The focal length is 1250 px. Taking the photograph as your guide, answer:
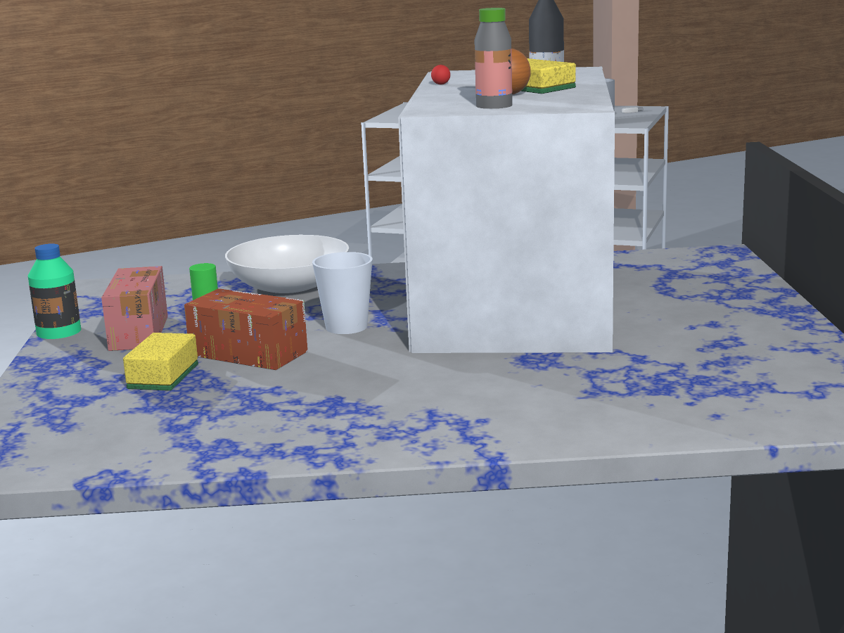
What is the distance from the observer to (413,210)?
1446 mm

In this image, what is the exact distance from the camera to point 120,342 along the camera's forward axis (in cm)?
155.1

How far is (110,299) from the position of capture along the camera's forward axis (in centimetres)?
153.3

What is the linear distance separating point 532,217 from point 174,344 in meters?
0.441

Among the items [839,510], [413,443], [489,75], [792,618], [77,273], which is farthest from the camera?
[77,273]

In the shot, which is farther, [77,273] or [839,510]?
[77,273]

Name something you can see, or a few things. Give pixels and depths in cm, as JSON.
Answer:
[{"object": "bottle", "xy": [53, 295], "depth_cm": 158.9}, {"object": "bowl", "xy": [281, 257], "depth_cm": 184.6}]

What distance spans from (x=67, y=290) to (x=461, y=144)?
0.557 metres

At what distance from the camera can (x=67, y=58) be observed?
4.532 metres

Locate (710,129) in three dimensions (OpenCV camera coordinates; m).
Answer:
(1.367, -0.888, 5.897)

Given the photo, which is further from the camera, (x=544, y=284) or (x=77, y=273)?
(x=77, y=273)

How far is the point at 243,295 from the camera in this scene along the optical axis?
1.527m

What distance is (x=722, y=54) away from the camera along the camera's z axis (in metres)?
5.808

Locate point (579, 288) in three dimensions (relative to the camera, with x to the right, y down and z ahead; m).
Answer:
(0.185, -0.033, 1.457)

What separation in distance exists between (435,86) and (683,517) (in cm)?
130.8

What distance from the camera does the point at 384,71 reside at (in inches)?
200.33

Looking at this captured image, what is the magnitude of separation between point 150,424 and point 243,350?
186 millimetres

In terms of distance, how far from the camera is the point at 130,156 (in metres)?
4.730
